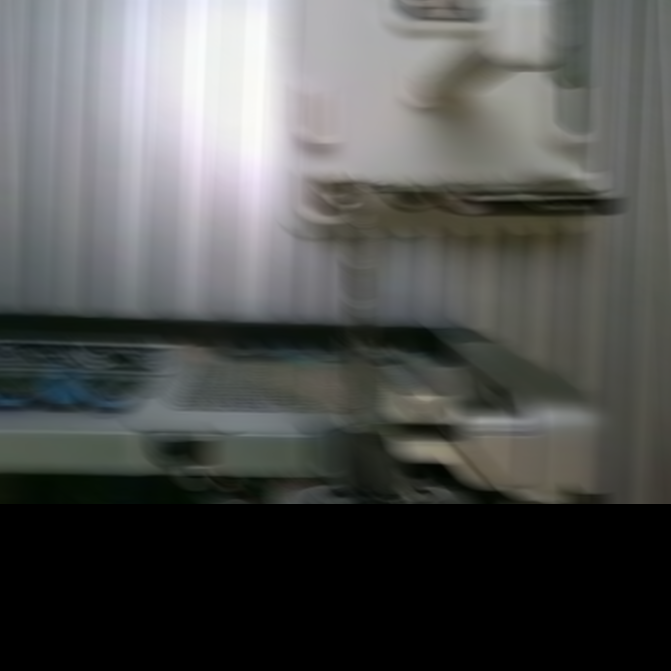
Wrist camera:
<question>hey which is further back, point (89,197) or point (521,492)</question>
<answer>Point (89,197)</answer>
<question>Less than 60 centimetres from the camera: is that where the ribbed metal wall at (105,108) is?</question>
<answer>Yes</answer>
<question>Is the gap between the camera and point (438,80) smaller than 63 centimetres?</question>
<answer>Yes</answer>
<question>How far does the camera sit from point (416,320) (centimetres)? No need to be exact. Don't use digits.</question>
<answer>Forty-two centimetres</answer>
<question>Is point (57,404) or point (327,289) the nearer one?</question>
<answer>Point (57,404)</answer>
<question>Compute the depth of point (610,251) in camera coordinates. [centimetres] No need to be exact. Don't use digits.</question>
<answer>Forty-three centimetres</answer>
